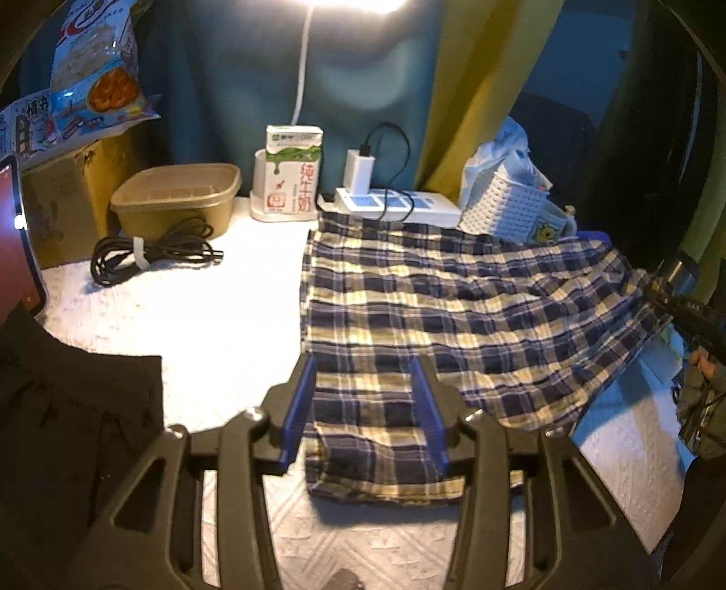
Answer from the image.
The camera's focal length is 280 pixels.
Is distance camera to point 303,58 smaller than 500 millimeters? (yes/no)
Yes
What's the distance from my viewpoint to point 291,202?
It's roughly 320 millimeters from the lens.
Let me check the distance from point 269,242 to point 291,202.
Estimated: 60 millimeters.
